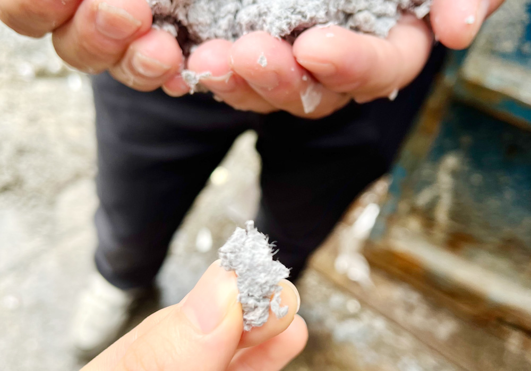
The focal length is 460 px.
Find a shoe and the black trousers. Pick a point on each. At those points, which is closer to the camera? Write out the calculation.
Shoe: pixel (101, 315), depth: about 84.3 cm
Black trousers: pixel (199, 140), depth: about 65.1 cm
Comparison: 65.1 < 84.3
Closer to the camera: black trousers
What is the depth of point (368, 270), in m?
1.01
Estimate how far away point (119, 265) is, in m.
0.79
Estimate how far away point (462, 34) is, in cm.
47.7
